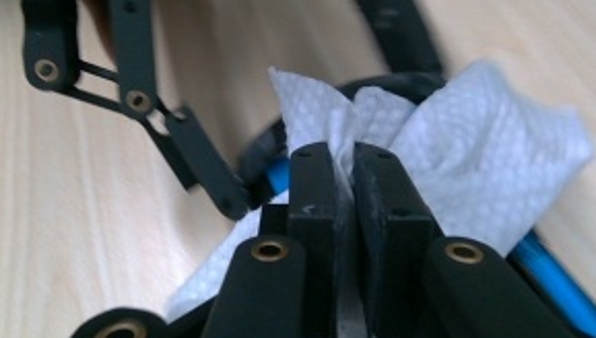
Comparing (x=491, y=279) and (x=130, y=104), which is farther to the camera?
(x=130, y=104)

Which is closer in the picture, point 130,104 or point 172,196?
point 130,104

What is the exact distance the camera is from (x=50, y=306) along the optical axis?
5.67 inches

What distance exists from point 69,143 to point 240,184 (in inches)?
3.85

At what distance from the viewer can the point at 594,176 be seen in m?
0.148

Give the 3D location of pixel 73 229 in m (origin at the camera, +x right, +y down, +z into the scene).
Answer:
(-0.079, 0.021, 0.157)

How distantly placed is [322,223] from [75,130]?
14.5cm

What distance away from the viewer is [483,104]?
9.9cm

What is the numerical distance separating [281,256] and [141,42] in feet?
0.246

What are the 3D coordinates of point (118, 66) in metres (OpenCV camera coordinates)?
(-0.046, -0.026, 0.113)

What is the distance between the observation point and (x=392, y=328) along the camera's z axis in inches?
2.89

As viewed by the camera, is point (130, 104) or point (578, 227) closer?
point (130, 104)

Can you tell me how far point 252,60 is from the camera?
0.617 feet

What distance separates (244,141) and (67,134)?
7.3 centimetres

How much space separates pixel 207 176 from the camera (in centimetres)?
12.3

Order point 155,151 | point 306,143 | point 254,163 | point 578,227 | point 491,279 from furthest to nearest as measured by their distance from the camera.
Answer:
1. point 155,151
2. point 578,227
3. point 254,163
4. point 306,143
5. point 491,279

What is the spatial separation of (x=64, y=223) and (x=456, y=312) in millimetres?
144

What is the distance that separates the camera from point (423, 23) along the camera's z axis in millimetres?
136

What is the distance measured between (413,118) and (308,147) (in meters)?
0.026

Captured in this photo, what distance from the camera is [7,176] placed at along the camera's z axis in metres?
0.170

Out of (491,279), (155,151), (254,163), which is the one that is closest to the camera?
(491,279)

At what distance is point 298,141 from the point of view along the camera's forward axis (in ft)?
0.323

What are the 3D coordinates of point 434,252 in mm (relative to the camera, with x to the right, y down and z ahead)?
(20, 12, 66)
